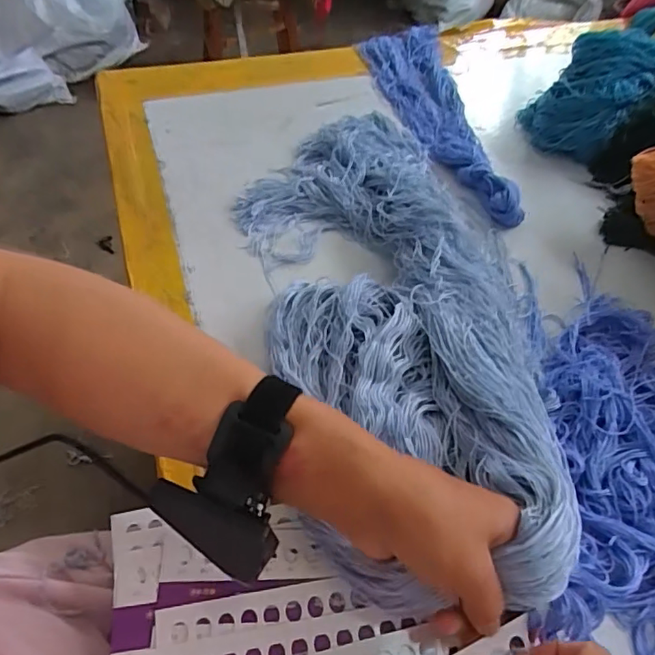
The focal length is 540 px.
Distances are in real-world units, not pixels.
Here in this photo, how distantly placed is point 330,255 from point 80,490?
84.1cm

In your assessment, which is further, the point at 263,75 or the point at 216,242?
the point at 263,75

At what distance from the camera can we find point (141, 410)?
27.3 cm

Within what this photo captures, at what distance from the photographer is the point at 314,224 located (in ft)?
1.811

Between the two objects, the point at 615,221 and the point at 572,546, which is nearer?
the point at 572,546

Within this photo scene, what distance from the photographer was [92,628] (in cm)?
38.1

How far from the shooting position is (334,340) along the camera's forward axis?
1.364 ft

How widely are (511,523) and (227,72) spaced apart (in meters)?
0.669

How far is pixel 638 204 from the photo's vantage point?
532 millimetres

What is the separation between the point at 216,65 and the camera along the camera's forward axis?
0.745 meters

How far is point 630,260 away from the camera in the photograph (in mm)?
539

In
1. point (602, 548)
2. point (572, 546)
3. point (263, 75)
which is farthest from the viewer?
point (263, 75)

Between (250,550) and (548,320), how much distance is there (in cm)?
33.8

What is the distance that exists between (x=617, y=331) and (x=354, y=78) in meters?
0.475

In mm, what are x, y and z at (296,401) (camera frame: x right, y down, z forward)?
(-16, 39, 284)

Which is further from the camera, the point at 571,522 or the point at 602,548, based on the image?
the point at 602,548

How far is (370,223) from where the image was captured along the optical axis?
540 millimetres

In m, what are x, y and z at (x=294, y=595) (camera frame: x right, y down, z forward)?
(-0.020, 0.166, 0.326)

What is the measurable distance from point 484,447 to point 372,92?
0.531m

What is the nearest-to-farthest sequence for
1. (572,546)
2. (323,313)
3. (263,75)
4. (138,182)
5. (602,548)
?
(572,546) → (602,548) → (323,313) → (138,182) → (263,75)

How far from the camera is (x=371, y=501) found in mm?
262

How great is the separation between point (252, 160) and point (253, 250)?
15.4cm

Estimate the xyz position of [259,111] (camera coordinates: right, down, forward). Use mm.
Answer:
(-83, -264, 695)
